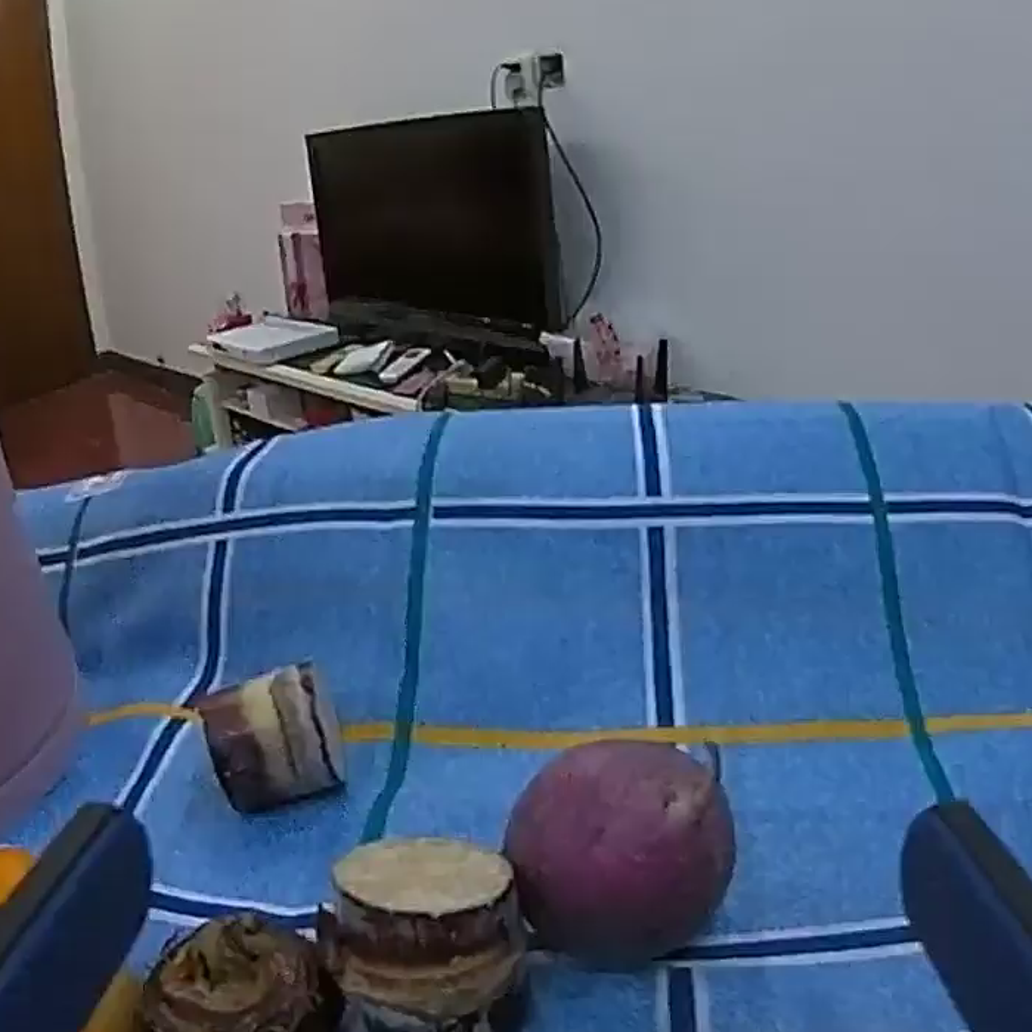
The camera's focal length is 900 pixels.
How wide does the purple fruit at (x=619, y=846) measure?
approximately 4.6cm
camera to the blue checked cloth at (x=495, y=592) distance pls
approximately 29.4cm
